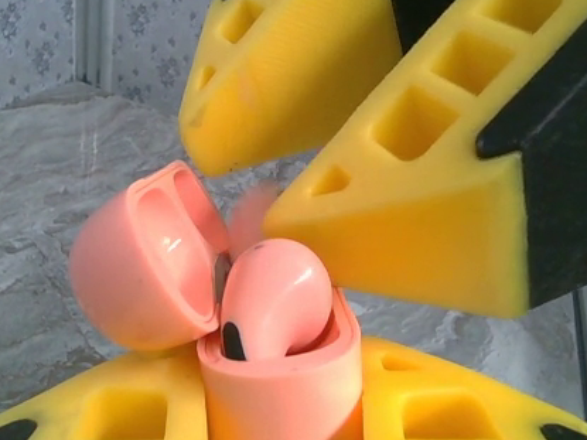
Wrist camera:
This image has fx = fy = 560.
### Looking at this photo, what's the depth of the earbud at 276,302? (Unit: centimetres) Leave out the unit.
6.9

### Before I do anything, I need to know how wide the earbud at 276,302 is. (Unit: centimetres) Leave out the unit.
1.4

